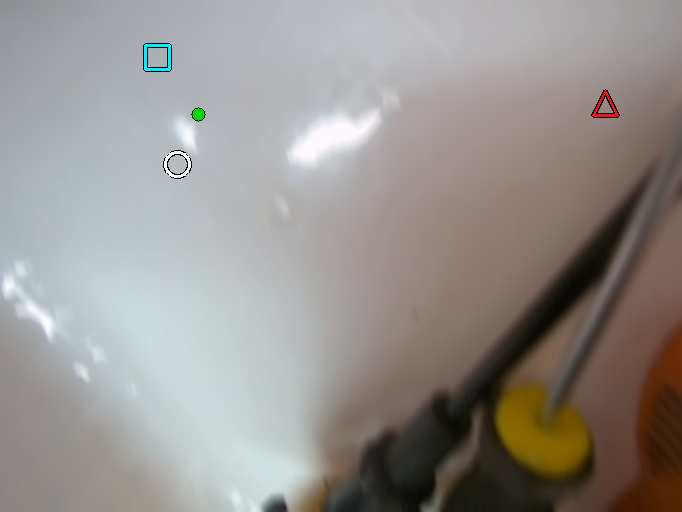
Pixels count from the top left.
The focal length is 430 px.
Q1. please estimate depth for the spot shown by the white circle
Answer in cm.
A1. ~7.6 cm

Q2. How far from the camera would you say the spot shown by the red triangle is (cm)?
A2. ~5.4 cm

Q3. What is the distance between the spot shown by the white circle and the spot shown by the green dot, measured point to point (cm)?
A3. ~1.0 cm

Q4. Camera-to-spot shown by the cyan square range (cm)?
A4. ~6.8 cm

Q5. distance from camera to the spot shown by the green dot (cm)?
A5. ~7.1 cm

